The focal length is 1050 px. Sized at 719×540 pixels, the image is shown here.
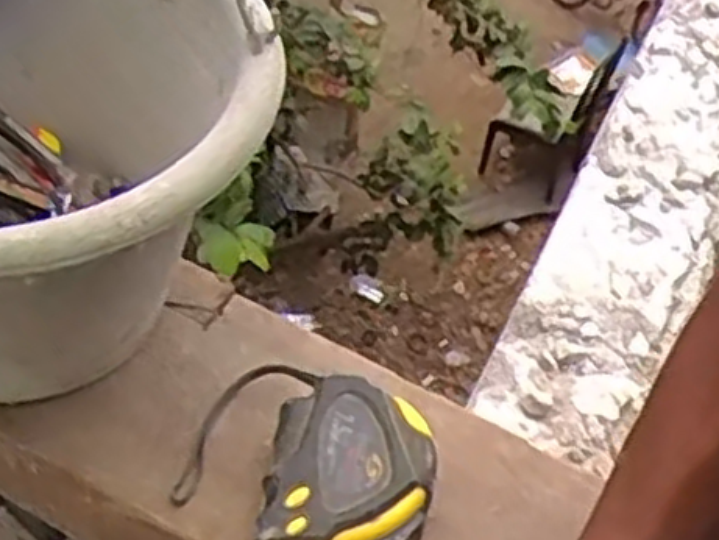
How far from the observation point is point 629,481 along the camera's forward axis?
42.7cm

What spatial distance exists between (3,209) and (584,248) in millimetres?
403

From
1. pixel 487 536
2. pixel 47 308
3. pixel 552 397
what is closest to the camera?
pixel 47 308

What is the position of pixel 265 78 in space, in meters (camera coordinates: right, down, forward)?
(-0.040, -0.080, 0.445)

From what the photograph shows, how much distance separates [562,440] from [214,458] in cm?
23.4

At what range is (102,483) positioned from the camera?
1.612 ft

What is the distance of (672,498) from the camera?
0.408 metres

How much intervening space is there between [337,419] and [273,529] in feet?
0.206

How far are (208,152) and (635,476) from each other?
21.4 cm

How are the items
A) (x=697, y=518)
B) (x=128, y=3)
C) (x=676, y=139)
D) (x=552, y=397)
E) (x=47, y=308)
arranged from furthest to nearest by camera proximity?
(x=676, y=139) > (x=552, y=397) > (x=128, y=3) > (x=47, y=308) > (x=697, y=518)

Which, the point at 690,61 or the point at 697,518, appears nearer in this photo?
the point at 697,518

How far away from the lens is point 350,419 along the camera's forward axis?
0.477 m

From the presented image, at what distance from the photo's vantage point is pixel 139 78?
652 millimetres

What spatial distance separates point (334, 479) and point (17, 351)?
155mm

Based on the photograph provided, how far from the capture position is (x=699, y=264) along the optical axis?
2.477 ft

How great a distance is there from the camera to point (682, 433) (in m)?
0.414

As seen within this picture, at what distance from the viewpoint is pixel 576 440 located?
63.8 cm

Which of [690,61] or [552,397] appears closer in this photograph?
[552,397]

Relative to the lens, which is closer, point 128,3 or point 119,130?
point 128,3

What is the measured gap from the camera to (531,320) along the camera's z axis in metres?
0.698

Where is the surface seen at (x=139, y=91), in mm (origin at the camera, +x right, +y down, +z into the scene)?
(-140, -113, 664)

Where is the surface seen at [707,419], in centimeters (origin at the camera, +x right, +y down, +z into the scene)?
(13.2, 5.7, 41.0)

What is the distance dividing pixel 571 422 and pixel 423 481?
0.207 m
